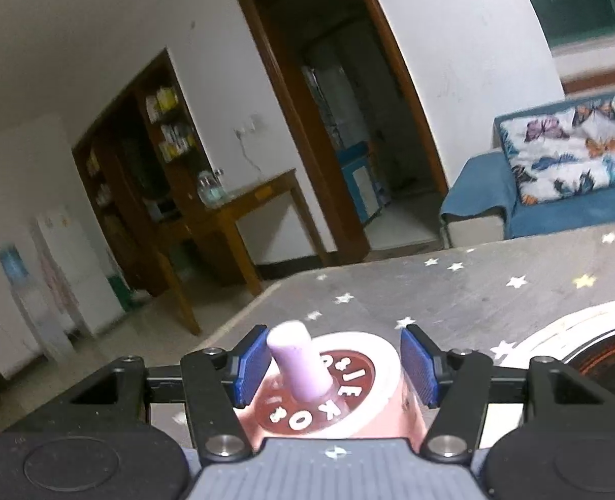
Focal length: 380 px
### Quick one: depth of the spout located at <299, 369>? Reply in plain English.
Roughly 0.5 feet.

### Point <277, 49> closer than the container located at <386, 374>? Yes or no?
no

### 7 feet: is the blue sofa located at <589, 201> farther than that from the camera? Yes or no?
no

### What distance is point <264, 259> from the camera at? Reply in plain English.
It's about 9.9 feet away.

### Depth to point <573, 112>, please. Reply in plain English.
Approximately 4.3 feet.

### What's the camera depth reading for point <390, 86>? Reply in plain English.
About 13.1 feet from the camera.

